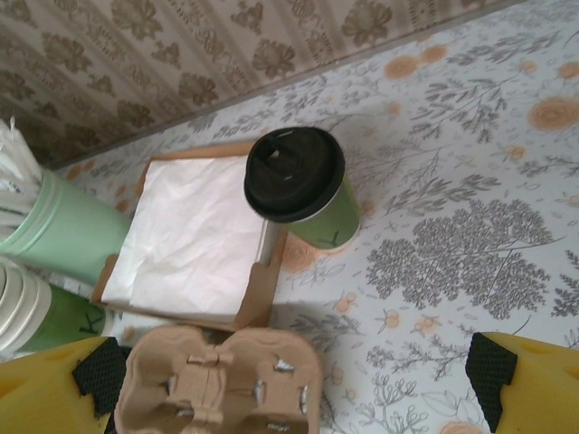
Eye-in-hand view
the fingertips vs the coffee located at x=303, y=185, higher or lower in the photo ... lower
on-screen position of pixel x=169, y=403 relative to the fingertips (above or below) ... below
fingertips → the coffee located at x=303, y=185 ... 18.1 cm
